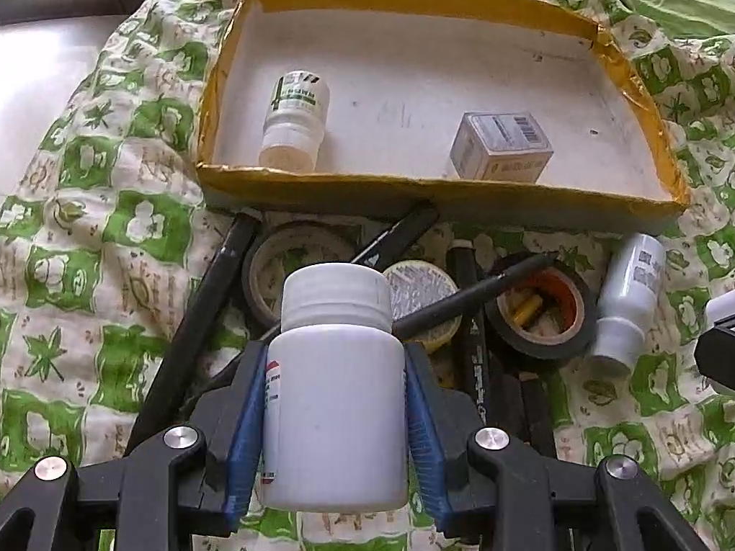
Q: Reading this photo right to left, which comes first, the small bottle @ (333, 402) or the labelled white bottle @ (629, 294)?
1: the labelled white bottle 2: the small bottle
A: 1
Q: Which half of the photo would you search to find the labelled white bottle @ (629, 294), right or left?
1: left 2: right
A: 2
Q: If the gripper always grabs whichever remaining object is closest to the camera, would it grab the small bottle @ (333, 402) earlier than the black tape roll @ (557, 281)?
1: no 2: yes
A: 2
